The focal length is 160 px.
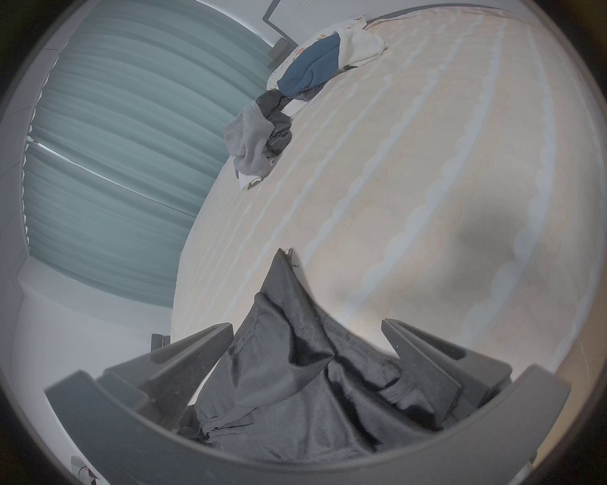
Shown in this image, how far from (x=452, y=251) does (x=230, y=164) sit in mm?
1023

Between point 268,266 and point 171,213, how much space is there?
167.9cm

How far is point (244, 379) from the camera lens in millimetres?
171

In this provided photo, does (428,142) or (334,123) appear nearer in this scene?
(428,142)

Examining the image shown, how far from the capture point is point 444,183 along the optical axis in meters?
0.101

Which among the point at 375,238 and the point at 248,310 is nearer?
the point at 375,238

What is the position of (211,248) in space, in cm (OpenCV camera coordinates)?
(-29.3, 1.7, 48.6)

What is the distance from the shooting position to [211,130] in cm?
109.0

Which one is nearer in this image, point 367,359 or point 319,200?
point 367,359

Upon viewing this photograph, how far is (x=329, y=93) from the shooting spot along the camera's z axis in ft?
0.944

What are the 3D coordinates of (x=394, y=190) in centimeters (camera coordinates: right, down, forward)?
(8.3, -4.8, 13.3)

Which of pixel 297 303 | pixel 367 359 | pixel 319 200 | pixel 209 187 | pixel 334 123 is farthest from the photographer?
pixel 209 187

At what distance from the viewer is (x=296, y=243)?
0.673ft

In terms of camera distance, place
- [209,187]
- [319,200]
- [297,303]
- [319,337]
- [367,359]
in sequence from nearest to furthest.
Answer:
[367,359]
[319,337]
[297,303]
[319,200]
[209,187]

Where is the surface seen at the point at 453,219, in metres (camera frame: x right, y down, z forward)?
(0.109, -0.017, 0.092)

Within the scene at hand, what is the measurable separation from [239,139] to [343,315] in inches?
15.94

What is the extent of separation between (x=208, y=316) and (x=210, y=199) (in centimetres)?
82.0

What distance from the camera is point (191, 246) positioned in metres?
0.878

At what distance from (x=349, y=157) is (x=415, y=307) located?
0.177 meters

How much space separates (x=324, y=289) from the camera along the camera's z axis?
0.510 feet

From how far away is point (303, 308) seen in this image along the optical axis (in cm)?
15.2

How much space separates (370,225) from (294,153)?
9.02 inches

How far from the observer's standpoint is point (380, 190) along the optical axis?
14.4 centimetres
